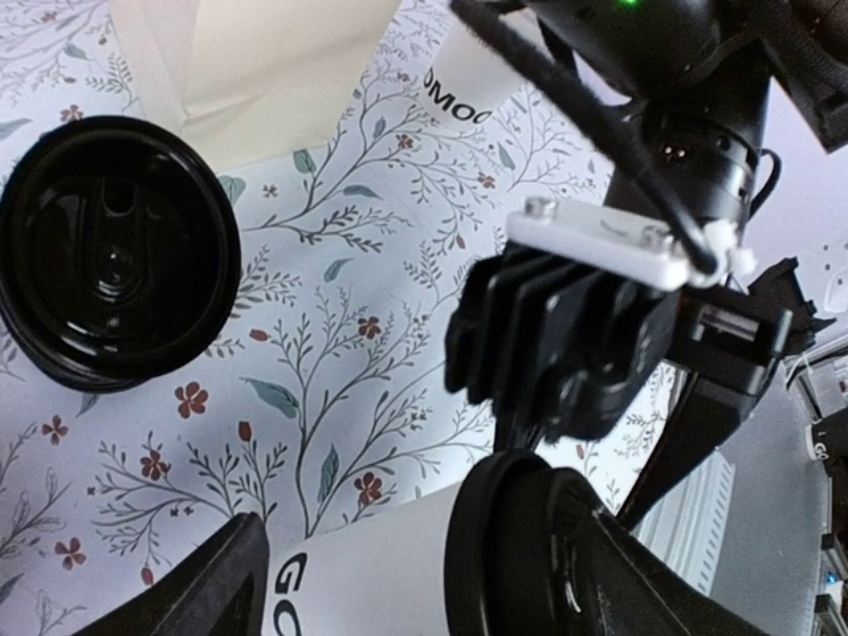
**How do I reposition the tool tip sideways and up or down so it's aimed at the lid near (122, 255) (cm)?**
Left by 10.4 centimeters, up by 4.8 centimeters

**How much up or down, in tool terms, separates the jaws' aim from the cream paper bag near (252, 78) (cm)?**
Up by 10.8 centimeters

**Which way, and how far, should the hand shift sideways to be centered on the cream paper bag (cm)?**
Left by 8.3 centimeters

